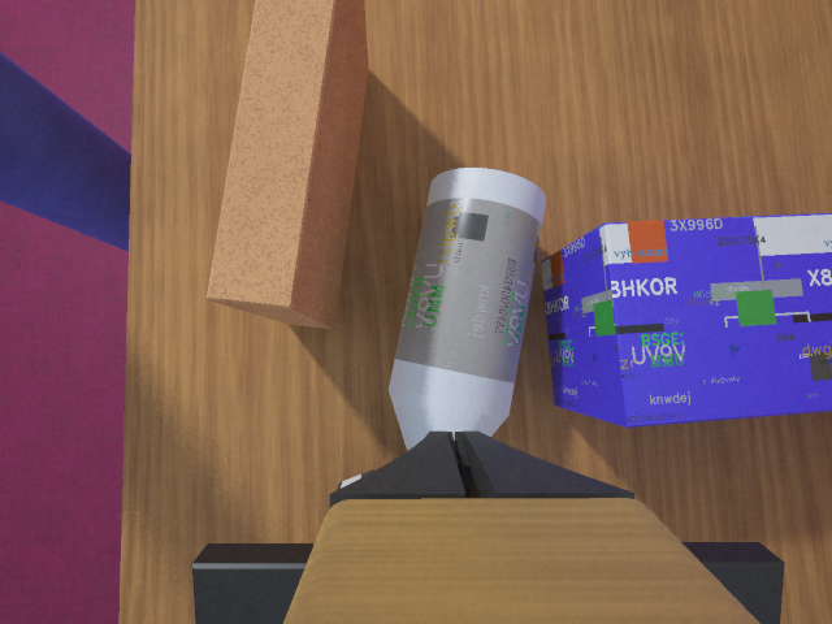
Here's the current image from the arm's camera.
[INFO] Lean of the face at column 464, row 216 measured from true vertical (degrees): 65
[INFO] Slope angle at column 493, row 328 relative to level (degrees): 18
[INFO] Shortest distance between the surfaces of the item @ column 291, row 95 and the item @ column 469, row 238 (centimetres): 3.6
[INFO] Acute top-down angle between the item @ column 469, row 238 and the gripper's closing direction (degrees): 78
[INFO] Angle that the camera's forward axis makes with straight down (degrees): 7
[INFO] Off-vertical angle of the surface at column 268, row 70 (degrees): 90
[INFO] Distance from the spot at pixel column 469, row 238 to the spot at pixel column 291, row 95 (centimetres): 9.1
